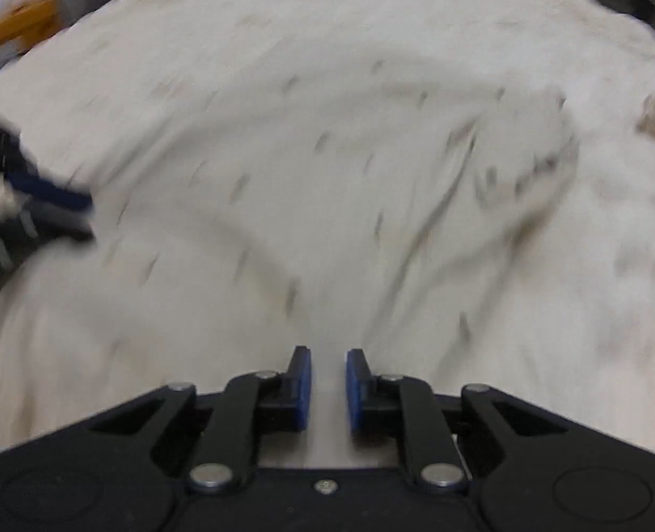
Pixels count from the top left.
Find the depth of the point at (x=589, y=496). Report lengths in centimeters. roughly 4.4cm
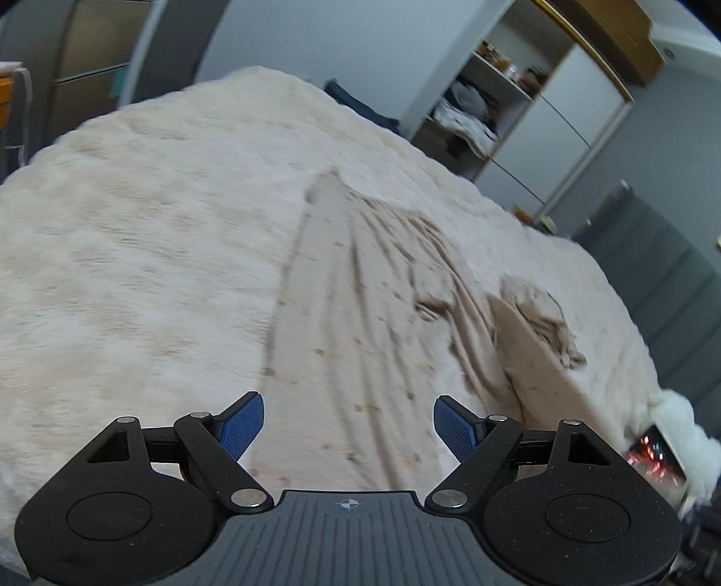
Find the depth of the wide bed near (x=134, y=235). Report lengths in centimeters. roughly 28.9cm
